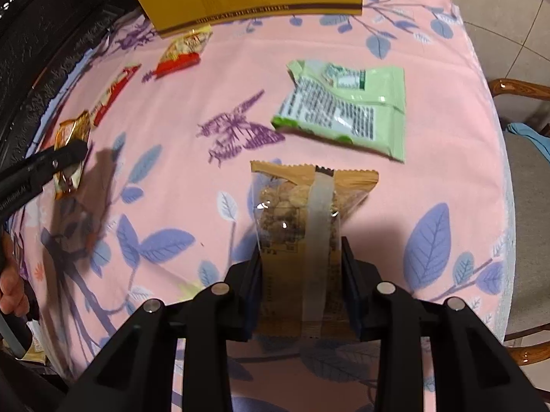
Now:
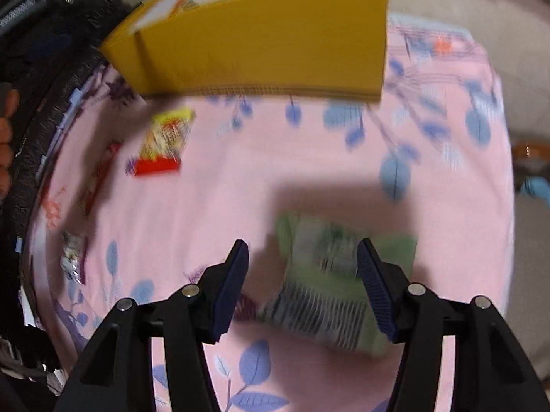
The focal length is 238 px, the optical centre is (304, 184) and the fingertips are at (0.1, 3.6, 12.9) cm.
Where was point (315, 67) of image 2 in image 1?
out of view
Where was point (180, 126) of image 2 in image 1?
[200, 37]
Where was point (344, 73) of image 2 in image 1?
out of view
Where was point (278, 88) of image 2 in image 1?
[283, 7]
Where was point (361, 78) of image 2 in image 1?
out of view
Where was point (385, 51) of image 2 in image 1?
out of view
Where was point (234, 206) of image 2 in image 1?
[250, 69]
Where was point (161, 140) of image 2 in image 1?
[182, 46]
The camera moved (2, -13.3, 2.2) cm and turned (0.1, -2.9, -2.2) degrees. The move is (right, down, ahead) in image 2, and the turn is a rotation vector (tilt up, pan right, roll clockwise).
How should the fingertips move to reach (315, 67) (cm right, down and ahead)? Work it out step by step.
Same point in image 1: out of view, so can't triangulate
Depth by eye: about 18.2 cm
Right of the camera: about 0.9 cm
Down from the camera: about -9.8 cm
Offset = (right, down, depth) - fingertips = (0.9, -9.8, 18.2) - (0.1, 3.6, 12.9) = (0.8, -13.4, 5.3) cm
Is that point where the fingertips would close? no
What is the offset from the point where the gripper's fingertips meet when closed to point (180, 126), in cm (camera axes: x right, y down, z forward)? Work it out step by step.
Same point in image 1: (200, 37)
Lens distortion: too large to triangulate
Depth by eye: about 22.6 cm
Right of the camera: about -13.3 cm
Down from the camera: about -6.2 cm
Offset = (right, down, depth) - fingertips = (-13.3, -6.2, 22.6) - (0.1, 3.6, 12.9) = (-13.4, -9.8, 9.7) cm
Is that point where the fingertips would close? no
